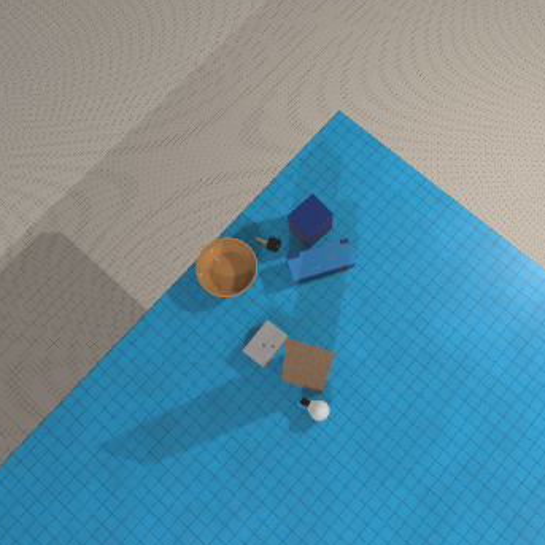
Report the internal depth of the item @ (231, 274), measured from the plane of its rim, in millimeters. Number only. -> 23
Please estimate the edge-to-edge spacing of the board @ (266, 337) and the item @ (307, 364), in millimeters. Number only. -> 15
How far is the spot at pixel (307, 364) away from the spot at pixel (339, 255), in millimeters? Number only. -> 190
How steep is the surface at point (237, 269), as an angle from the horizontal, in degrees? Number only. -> 0
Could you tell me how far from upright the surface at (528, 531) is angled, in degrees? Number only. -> 90
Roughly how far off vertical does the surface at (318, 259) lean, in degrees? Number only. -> 90
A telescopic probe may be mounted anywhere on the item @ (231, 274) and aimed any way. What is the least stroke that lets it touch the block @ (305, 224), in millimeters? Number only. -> 70
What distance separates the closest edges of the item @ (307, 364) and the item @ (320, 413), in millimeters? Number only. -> 15
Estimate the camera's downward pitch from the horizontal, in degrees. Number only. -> 75
